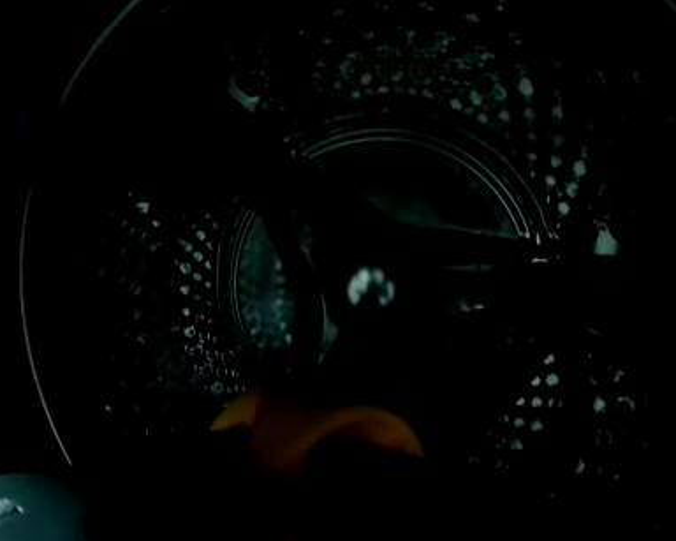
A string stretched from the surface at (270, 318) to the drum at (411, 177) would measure 32.0 centimeters.
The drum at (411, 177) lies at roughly 39.4 centimeters from the camera.
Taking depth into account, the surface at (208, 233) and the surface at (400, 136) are 32.9 centimeters apart.
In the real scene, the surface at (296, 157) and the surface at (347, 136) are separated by 8.5 centimeters, point to point.
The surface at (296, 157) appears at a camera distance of 41.0 centimeters.
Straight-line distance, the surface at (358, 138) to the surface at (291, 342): 34.6 centimeters.
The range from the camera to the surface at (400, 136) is 38.7 centimeters.
